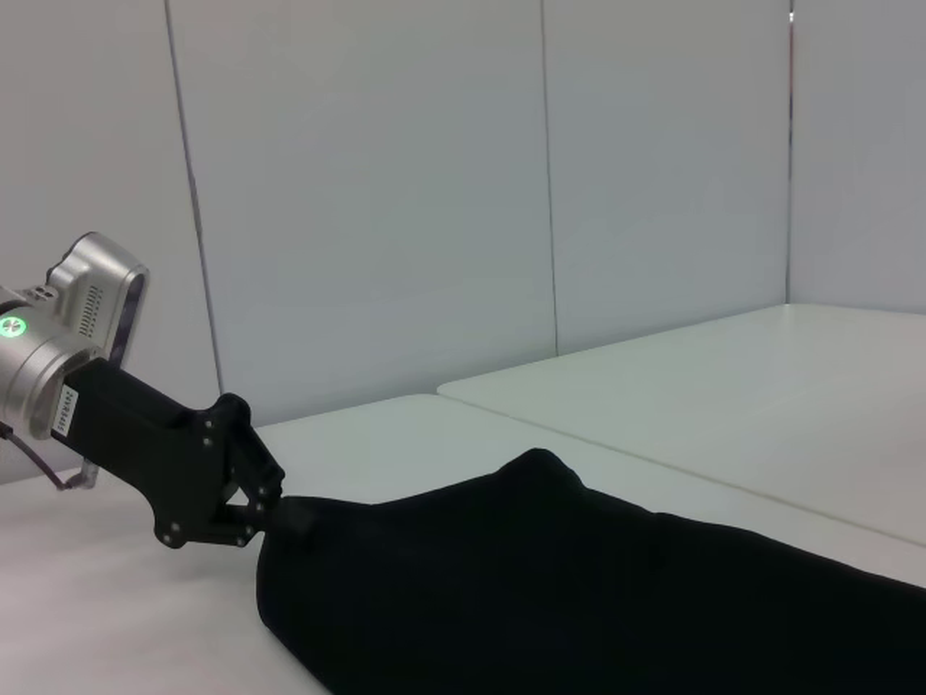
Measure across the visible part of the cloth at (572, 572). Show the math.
Actual size: about 30.7 cm
Opposite edges: (258, 572), (863, 572)
Size in the image = 863 - 258 = 605 px
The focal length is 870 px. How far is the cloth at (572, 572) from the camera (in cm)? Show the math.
Distance from the camera = focal length * actual size / size in the image = 870 * 30.7 / 605 = 44.1 cm
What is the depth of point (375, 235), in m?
0.86
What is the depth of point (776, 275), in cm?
119.6
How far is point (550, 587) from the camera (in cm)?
43.9
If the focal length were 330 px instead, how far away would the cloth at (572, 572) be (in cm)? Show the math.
Distance from the camera = focal length * actual size / size in the image = 330 * 30.7 / 605 = 16.7 cm
